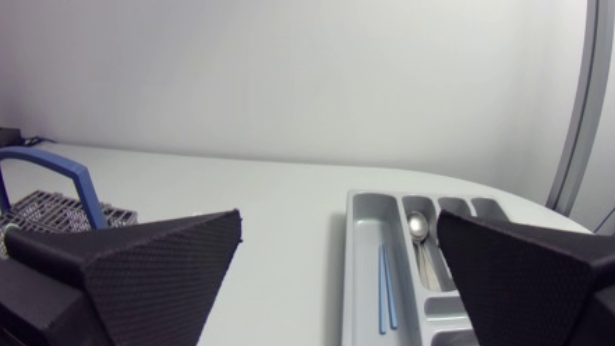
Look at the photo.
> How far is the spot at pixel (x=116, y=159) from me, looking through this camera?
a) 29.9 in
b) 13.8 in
a)
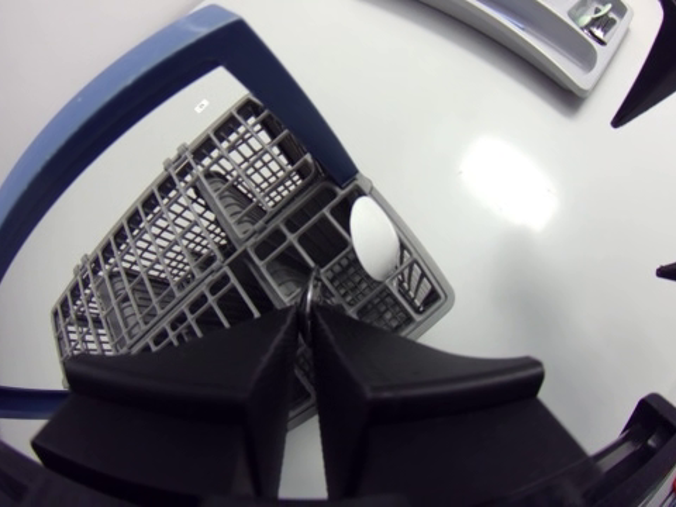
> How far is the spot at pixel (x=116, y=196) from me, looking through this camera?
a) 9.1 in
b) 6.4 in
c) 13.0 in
c)
